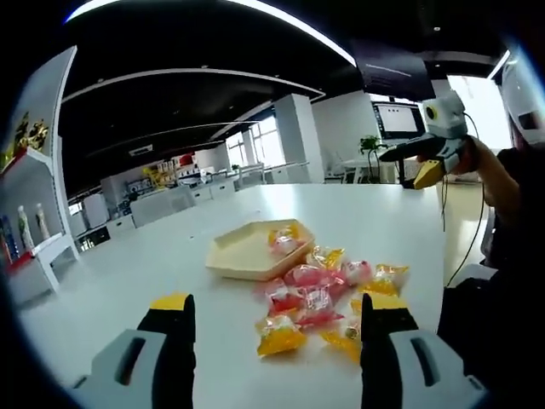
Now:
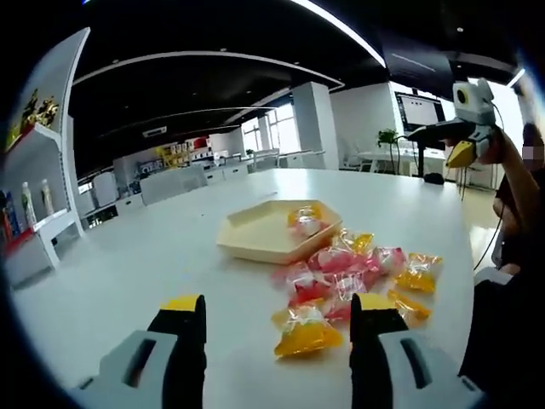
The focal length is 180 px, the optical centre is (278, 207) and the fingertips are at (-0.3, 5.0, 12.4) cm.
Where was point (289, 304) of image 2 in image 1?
[268, 314]
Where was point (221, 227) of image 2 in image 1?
[209, 250]
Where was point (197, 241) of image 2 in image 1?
[188, 263]
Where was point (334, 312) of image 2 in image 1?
[305, 319]
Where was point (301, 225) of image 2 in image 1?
[279, 245]
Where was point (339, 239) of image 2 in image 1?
[312, 255]
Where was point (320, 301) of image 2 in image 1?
[294, 310]
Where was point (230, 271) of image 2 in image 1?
[217, 290]
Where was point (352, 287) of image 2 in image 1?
[319, 299]
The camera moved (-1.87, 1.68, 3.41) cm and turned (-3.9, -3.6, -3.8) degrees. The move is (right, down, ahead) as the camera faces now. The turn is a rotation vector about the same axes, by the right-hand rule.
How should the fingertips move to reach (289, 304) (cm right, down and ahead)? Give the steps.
In image 1: (268, 314)
Lens distortion: too large to triangulate
Depth ≈ 15.3 cm
Right of the camera ≈ 1.1 cm
Down from the camera ≈ 9.2 cm
Offset = (right, down, depth) - fingertips = (1.1, 9.2, 15.3) - (-0.3, 5.0, 12.4) = (1.4, 4.2, 2.9) cm
Between the fingers? no
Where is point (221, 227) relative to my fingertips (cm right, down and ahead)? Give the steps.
In image 1: (209, 250)
Lens distortion: small
Corrected for the turn = (209, 250) rotated by (3.9, 3.6, 3.8) degrees = (220, 232)
Shift in y = 232 - 227 = 5 px, too small to triangulate
Depth ≈ 29.9 cm
Right of the camera ≈ -9.8 cm
Down from the camera ≈ 3.5 cm
Offset = (right, down, depth) - fingertips = (-9.8, 3.5, 29.9) - (-0.3, 5.0, 12.4) = (-9.5, -1.5, 17.5) cm
Between the fingers? no
